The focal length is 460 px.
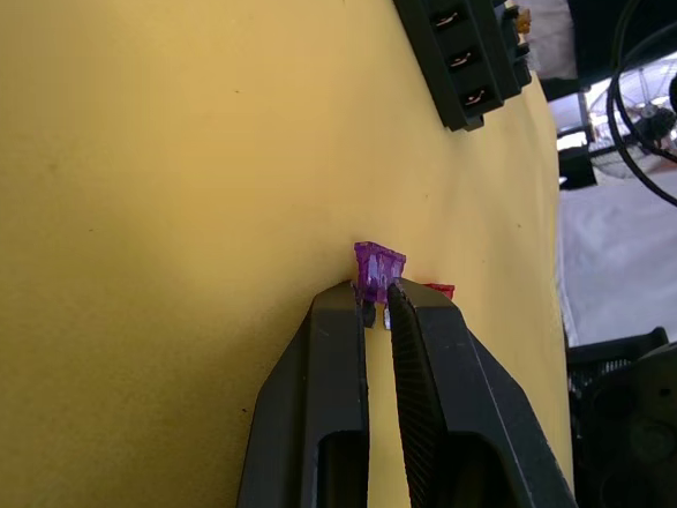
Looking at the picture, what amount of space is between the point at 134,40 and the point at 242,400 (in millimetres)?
57

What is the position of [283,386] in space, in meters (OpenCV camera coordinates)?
(-0.008, 0.020, 0.068)

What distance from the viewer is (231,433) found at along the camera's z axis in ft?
0.216

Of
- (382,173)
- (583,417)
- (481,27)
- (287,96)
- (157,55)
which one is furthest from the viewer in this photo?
(583,417)

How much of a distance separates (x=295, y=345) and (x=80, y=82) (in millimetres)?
50

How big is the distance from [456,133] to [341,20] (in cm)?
8.5

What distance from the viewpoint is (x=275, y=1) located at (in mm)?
101

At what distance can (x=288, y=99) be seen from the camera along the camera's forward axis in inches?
3.82

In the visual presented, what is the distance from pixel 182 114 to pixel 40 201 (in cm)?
2.8

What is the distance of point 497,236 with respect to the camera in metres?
0.213

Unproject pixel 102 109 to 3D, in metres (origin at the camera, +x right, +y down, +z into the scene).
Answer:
(-0.033, -0.020, 0.062)

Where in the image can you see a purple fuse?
(377, 267)

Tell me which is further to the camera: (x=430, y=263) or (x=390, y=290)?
(x=430, y=263)

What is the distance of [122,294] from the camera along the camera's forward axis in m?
0.059

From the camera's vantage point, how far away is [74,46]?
6.0cm

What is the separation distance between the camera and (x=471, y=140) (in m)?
0.212

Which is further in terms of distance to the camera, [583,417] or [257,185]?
[583,417]

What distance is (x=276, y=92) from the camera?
0.309 feet
